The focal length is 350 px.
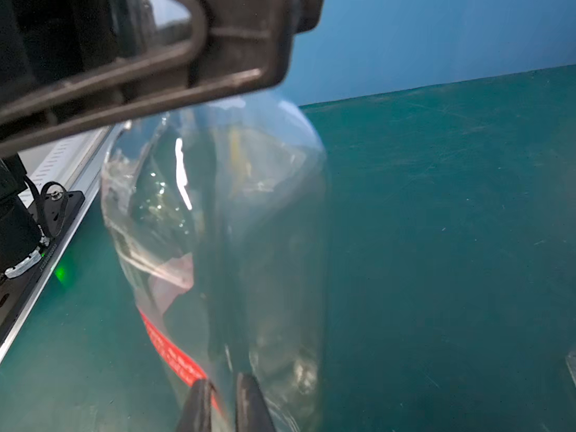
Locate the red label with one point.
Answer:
(176, 356)

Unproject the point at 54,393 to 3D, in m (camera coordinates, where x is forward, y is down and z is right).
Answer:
(0.242, 0.126, -0.177)

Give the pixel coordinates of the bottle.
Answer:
(257, 213)

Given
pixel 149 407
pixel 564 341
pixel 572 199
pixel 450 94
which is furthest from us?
pixel 450 94

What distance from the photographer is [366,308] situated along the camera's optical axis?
0.940 feet

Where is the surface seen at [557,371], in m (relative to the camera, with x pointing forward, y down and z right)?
(0.252, 0.086, 0.155)

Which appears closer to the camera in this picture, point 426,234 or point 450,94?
point 426,234

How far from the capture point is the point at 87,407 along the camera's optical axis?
0.770ft

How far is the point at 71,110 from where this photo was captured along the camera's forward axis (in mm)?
64

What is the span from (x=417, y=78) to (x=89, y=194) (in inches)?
18.71

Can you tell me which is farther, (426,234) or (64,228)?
(64,228)

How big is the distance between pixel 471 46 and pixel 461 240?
0.306 meters

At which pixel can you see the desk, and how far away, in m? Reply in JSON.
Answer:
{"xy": [474, 234], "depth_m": 0.334}

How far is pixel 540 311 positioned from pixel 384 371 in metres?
0.114

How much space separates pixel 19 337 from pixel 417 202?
385mm

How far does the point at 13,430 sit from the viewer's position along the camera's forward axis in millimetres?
223

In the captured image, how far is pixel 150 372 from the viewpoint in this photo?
0.830ft

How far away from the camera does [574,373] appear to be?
250 mm

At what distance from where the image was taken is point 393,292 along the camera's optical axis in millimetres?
296

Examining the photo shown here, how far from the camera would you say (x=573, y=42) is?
51.6cm
